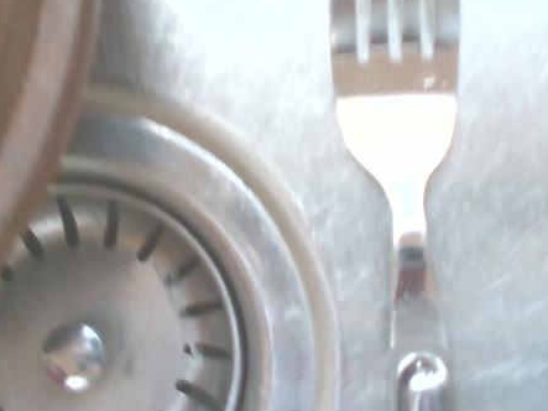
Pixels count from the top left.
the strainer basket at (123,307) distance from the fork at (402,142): 7.2cm
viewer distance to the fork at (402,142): 16.4cm
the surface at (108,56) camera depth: 16.4cm
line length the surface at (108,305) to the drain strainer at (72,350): 1.3cm
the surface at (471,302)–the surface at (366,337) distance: 2.4cm
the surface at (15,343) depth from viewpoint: 16.9cm
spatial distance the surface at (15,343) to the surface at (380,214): 8.6cm
